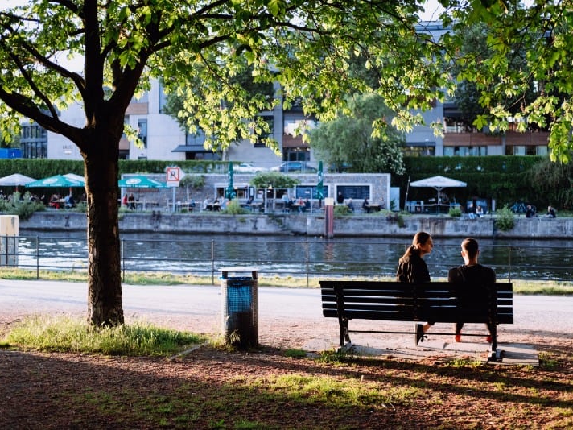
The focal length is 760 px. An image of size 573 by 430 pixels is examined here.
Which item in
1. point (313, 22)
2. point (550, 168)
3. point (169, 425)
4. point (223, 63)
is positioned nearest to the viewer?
point (169, 425)

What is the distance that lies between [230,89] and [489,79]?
4283 mm

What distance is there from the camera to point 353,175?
2286 inches

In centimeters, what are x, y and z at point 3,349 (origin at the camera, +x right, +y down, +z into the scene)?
(-331, 157, 879)

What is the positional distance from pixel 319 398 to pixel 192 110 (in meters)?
7.52

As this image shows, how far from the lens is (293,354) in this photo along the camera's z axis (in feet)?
28.0

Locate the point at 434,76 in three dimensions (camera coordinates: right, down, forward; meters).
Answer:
(2.03, -1.91, 10.43)

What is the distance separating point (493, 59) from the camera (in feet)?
29.0

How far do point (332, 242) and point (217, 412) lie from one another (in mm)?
34330

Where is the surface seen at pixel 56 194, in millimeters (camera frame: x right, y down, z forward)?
(-20119, -1797, 65894)

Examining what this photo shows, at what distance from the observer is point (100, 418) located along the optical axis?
5.90 metres

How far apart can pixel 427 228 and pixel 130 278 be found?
1279 inches

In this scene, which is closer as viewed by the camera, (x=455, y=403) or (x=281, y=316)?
(x=455, y=403)

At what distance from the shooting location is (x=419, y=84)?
1076 cm

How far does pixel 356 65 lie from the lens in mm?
62092

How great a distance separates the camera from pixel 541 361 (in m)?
8.25

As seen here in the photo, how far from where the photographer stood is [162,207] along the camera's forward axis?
6027 cm

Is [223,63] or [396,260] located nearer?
[223,63]

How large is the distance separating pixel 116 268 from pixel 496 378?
4711mm

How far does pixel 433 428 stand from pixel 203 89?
27.6ft

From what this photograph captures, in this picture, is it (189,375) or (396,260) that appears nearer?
(189,375)

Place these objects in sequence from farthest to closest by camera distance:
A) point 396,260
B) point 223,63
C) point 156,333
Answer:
1. point 396,260
2. point 223,63
3. point 156,333

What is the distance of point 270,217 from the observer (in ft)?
165
